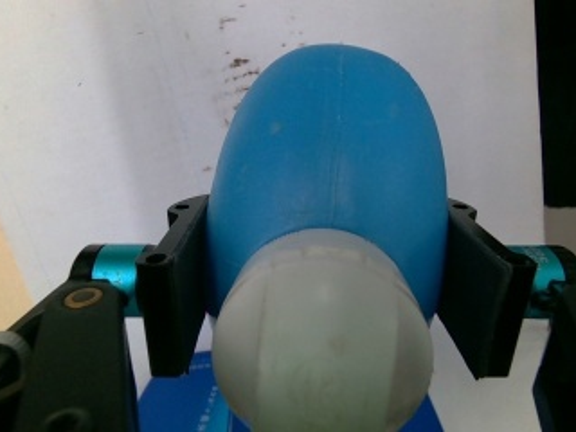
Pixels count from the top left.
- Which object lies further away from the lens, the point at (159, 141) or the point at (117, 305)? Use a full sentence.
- Of the point at (159, 141) and the point at (117, 305), the one farther from the camera is the point at (159, 141).
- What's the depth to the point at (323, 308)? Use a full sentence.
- Looking through the camera, the point at (323, 308) is about 2.4 inches away.
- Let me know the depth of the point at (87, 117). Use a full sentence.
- The camera's distance to the point at (87, 117) comes out to 13.3 inches.
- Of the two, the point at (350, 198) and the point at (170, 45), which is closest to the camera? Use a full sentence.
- Checking the point at (350, 198) against the point at (170, 45), the one with less depth is the point at (350, 198).
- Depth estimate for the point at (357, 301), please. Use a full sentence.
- The point at (357, 301) is at a depth of 2.4 inches.
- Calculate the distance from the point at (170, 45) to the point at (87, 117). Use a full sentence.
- The segment joining the point at (170, 45) and the point at (87, 117) has a length of 3.9 inches.
